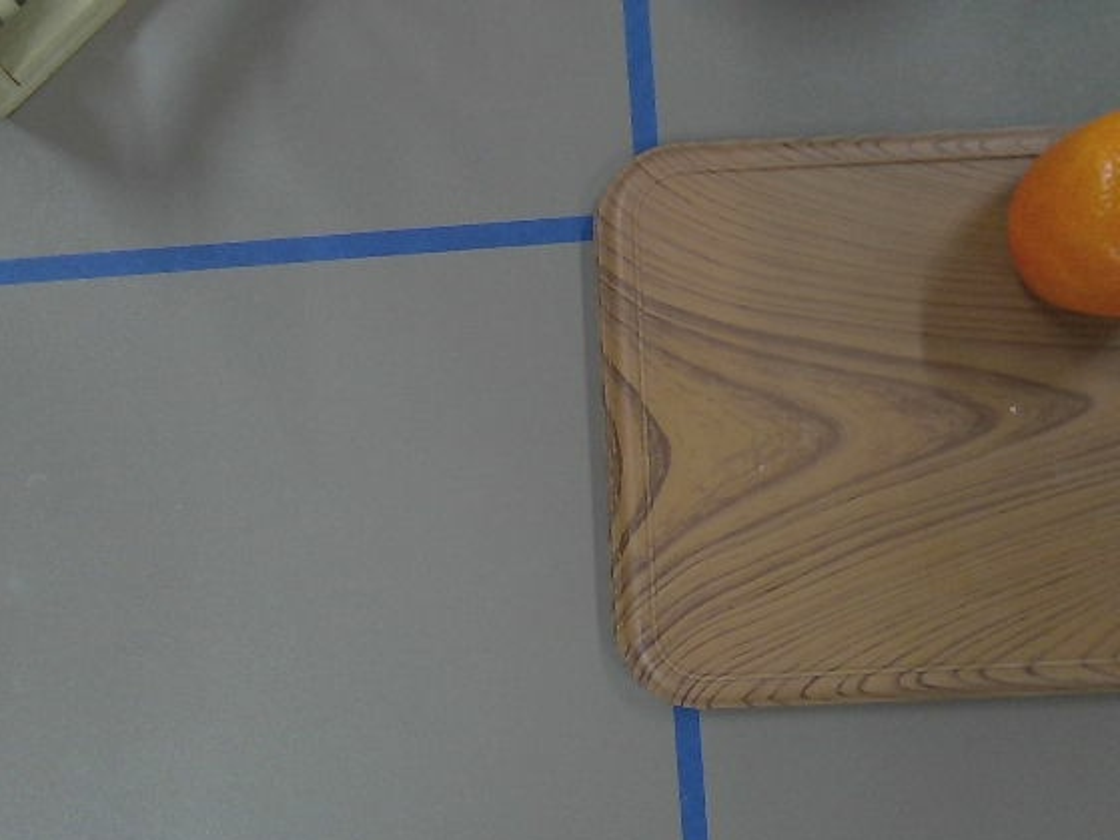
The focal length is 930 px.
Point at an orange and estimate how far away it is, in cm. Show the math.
Position in the image: (1070, 217)
Edge pixels: (1063, 135), (1063, 309)
Size in pixels = 309 - 135 = 174 px
Physical size: about 6.0 cm
Distance from the camera = focal length * physical size / size in pixels = 930 * 6.0 / 174 = 32.1 cm
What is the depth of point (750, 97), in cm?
36.6
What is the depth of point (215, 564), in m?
0.368
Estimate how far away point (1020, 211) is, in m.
0.329
